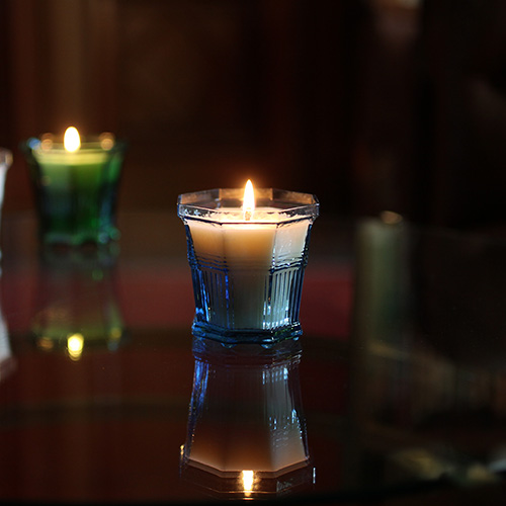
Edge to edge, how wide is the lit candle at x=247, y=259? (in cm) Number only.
8
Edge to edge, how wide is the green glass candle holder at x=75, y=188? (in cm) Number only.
8
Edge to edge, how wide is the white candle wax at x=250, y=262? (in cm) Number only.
6
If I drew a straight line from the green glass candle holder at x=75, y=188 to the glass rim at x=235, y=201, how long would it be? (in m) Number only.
0.20
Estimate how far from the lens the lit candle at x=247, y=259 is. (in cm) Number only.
64
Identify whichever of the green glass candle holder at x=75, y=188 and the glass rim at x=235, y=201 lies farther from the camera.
green glass candle holder
